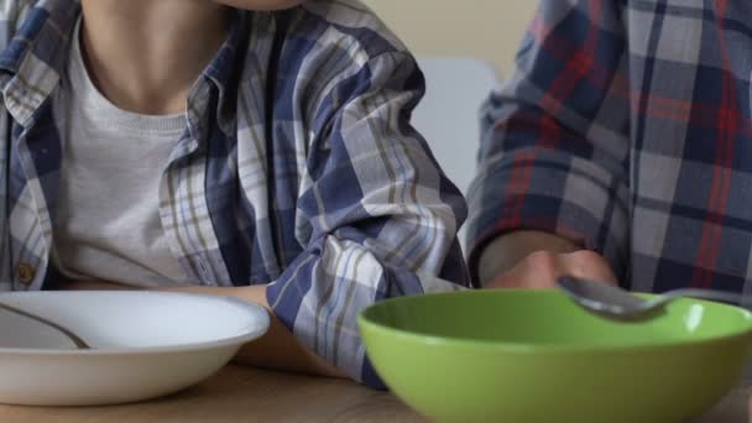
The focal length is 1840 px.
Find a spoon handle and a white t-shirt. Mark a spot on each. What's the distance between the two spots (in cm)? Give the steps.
Spoon handle: at (705, 294), depth: about 99.9 cm
White t-shirt: at (113, 186), depth: about 141.6 cm
Offset in the image plane: about 38.7 cm
Depth offset = 141.6 - 99.9 = 41.7 cm
Total distance = sqrt(offset in the image plane^2 + depth offset^2) = sqrt(38.7^2 + 41.7^2) = 56.9 cm
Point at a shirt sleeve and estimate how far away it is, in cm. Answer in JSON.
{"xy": [369, 215], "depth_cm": 127.1}
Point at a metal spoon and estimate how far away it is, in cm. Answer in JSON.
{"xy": [628, 301], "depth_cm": 99.3}
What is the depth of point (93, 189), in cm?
141.2
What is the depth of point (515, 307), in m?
1.053
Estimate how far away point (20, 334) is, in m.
1.185
